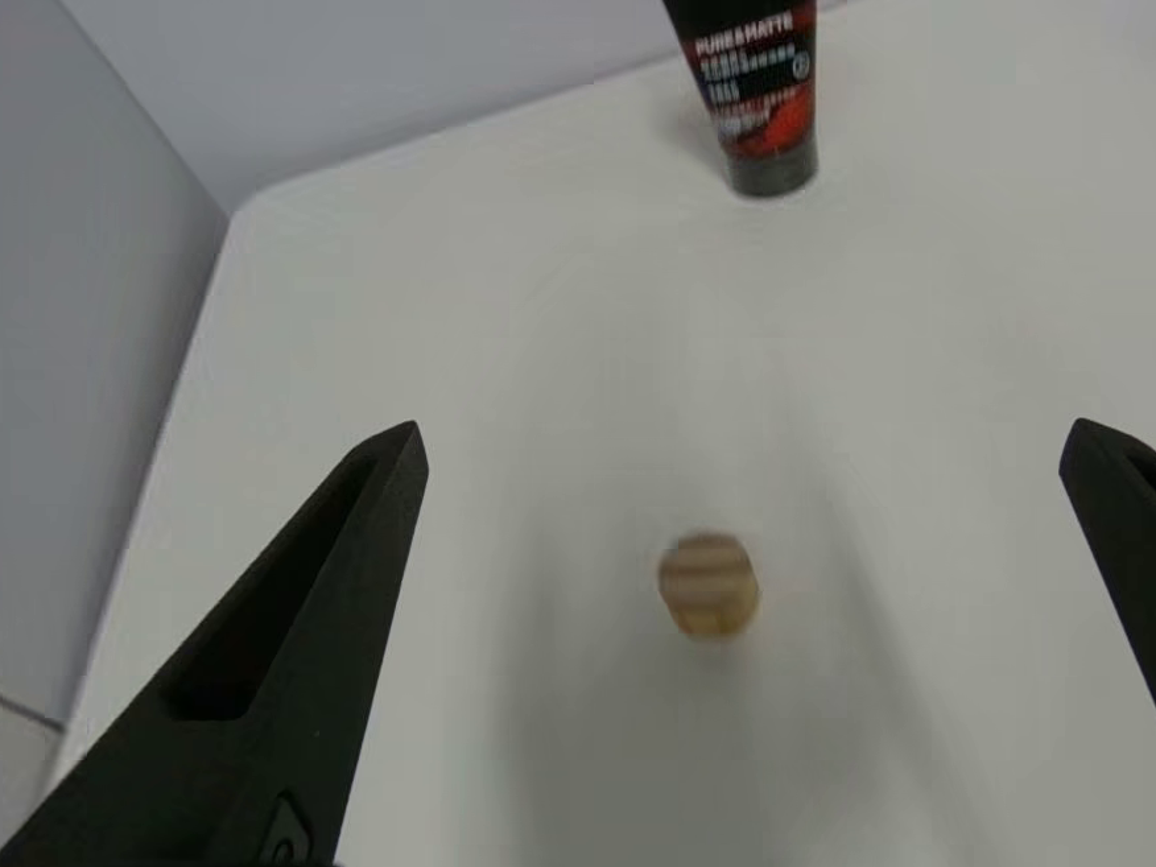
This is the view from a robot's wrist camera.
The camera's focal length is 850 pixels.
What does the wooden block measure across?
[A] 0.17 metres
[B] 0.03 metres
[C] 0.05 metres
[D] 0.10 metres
B
